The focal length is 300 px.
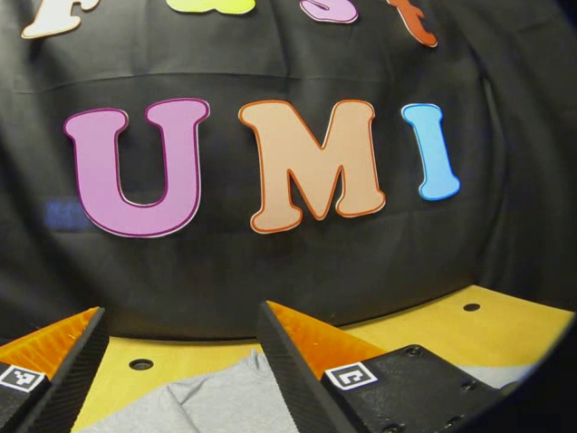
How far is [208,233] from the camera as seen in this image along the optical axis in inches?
22.07

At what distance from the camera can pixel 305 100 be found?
24.18 inches

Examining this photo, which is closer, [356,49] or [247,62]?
[247,62]

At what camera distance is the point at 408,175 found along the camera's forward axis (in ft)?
2.220

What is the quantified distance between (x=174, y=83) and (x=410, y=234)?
2.212ft

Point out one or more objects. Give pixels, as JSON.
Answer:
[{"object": "garment", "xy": [229, 428]}]

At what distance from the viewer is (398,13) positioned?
0.716 meters

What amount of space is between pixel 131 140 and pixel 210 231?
0.266m

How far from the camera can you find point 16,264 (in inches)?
16.68

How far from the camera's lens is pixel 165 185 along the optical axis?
0.529 m

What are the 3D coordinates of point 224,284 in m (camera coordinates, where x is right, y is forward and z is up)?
(-0.126, 0.587, -0.165)

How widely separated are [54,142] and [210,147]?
345 mm

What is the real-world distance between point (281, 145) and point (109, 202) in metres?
0.377

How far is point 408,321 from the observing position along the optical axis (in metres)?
0.656

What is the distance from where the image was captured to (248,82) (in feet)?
1.874

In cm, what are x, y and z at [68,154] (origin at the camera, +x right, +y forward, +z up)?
(-44.4, 45.5, 13.9)

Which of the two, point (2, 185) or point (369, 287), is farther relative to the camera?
point (369, 287)
